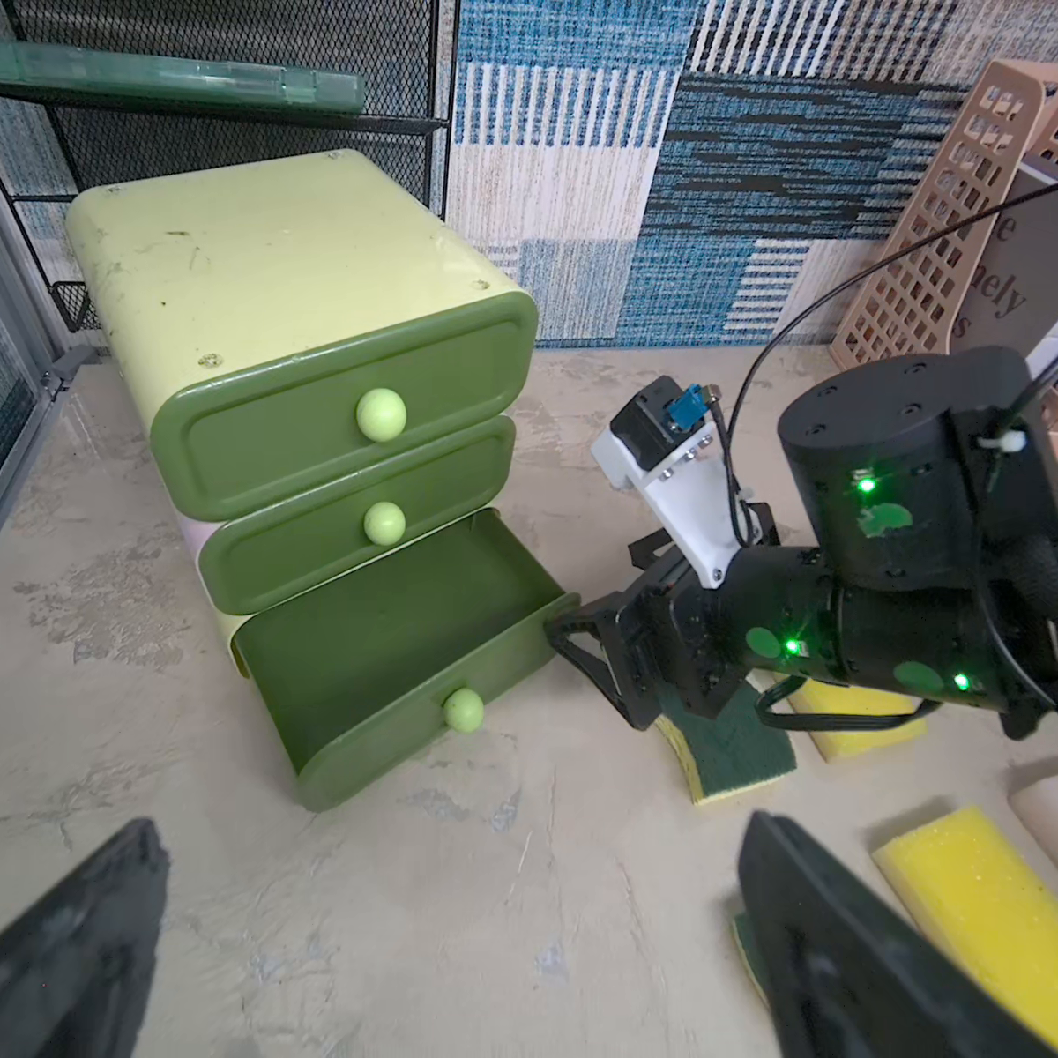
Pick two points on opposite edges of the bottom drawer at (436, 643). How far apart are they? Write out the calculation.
True span: about 20.3 cm
Edge pixels: (274, 720), (558, 587)
Apparent span = sqrt((558 - 274)^2 + (720 - 587)^2) = 314 px
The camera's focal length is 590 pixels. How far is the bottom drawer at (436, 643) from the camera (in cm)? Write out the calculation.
Distance from the camera = focal length * true span / apparent span = 590 * 20.3 / 314 = 38.1 cm
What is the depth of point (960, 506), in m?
0.18
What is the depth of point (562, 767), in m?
0.37
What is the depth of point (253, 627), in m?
0.38
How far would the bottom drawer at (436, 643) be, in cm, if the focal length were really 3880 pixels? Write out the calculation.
Distance from the camera = focal length * true span / apparent span = 3880 * 20.3 / 314 = 250.8 cm
